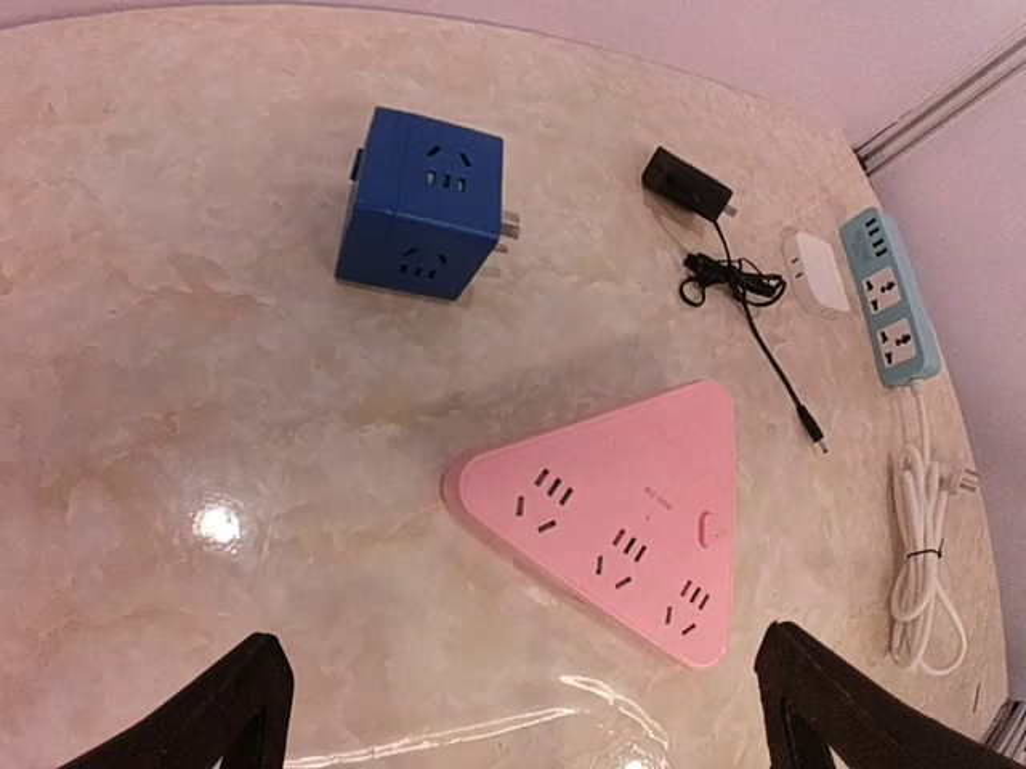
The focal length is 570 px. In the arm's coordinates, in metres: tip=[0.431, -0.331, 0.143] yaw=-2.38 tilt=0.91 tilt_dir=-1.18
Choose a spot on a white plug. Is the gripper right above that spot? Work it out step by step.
White plug: at (813, 273)
Spot straight below the gripper: (381, 626)
Error right in the image ≈ 0.300 m
Error up in the image ≈ 0.228 m
Image right, in the arm's axes = (cos(yaw), sin(yaw)) = (cos(-2.38), sin(-2.38)) = (-0.724, -0.690)
Image up, in the arm's axes = (-sin(yaw), cos(yaw)) = (0.690, -0.724)
Move = error right × image right + error up × image up = 0.300 × (-0.724, -0.690) + 0.228 × (0.690, -0.724) = (-0.060, -0.372) m
Target = tip + move = (0.431, -0.331) + (-0.060, -0.372) = (0.371, -0.703) m
Length of the move = √((-0.060)² + (-0.372)²) = 0.377 m
Lined up (within 0.02 m)? 0.377 ≥ 0.02, so no
